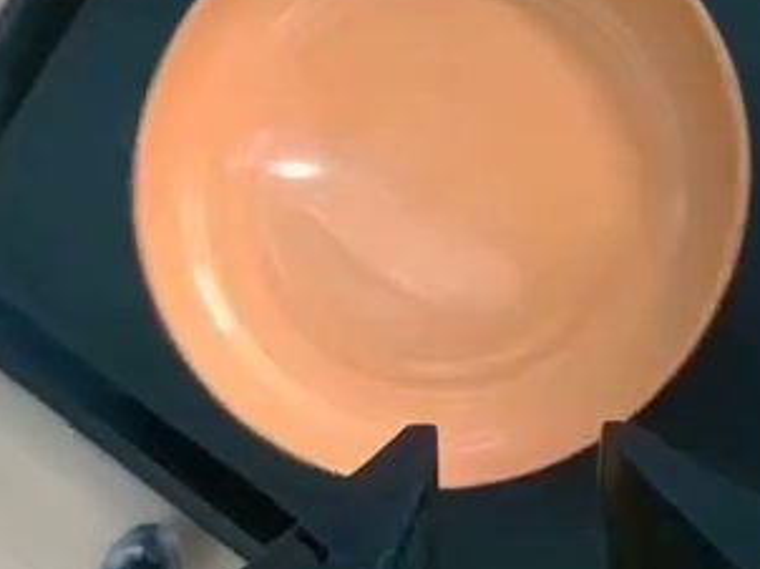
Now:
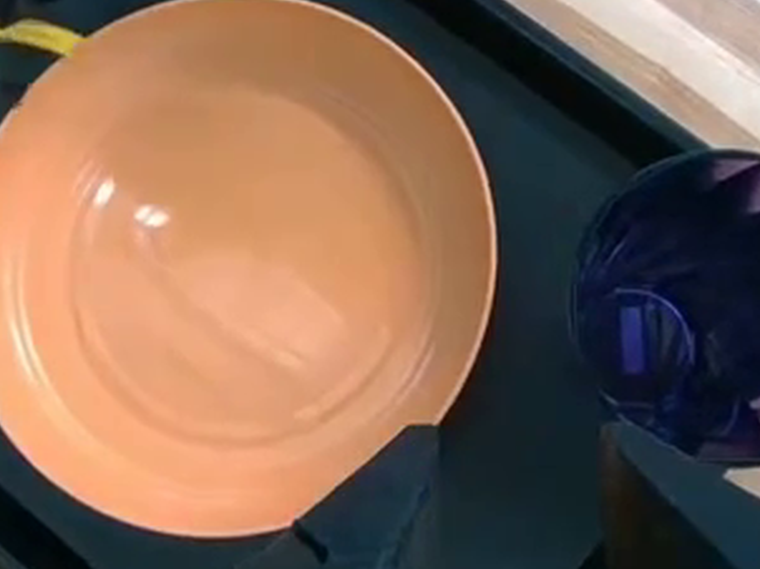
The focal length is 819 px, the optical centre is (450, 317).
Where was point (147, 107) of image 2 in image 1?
[318, 22]
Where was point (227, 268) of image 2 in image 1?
[425, 195]
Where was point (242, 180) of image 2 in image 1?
[432, 94]
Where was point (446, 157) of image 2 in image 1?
[675, 41]
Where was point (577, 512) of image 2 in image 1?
out of view
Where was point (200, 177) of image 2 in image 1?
[383, 96]
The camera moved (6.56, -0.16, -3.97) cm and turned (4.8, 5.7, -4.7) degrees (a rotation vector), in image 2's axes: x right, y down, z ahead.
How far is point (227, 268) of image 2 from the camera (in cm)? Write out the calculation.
Match in image 1: (425, 195)
Lens distortion: small
Without the rotation = (425, 195) rotated by (-4.8, -5.7, 4.7) degrees = (351, 259)
Shift in x = 351 - 227 = 124 px
Pixels from centre = 351 - 450 = -99 px
Depth = (focal length * move right - pixels from centre * move ahead) / shift = (819 * 6.56 - (-99) * (-3.97)) / 124 = (5372.64 - 393.03) / 124 = 4979.61 / 124 = 40.2 cm
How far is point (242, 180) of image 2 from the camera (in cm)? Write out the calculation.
Match in image 1: (432, 94)
Lens distortion: small
Without the rotation = (432, 94) rotated by (-4.8, -5.7, 4.7) degrees = (367, 161)
Shift in x = 367 - 242 = 125 px
Pixels from centre = 367 - 450 = -83 px
Depth = (focal length * move right - pixels from centre * move ahead) / shift = (819 * 6.56 - (-83) * (-3.97)) / 125 = (5372.64 - 329.51) / 125 = 5043.13 / 125 = 40.3 cm
